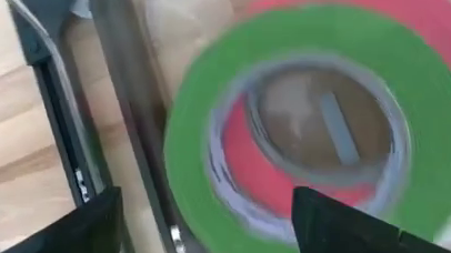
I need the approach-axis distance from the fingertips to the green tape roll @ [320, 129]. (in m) About 0.075m.
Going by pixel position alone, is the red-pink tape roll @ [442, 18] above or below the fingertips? In the picture, the red-pink tape roll @ [442, 18] is above the fingertips.
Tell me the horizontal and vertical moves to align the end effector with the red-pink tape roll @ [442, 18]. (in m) The move is 0.100m to the right and 0.054m up.
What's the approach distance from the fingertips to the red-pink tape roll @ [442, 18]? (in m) 0.062m along the approach axis.
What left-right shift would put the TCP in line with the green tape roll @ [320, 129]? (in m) It comes to 0.061m to the right.
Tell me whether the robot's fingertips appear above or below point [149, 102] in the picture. In the picture, the robot's fingertips are below point [149, 102].
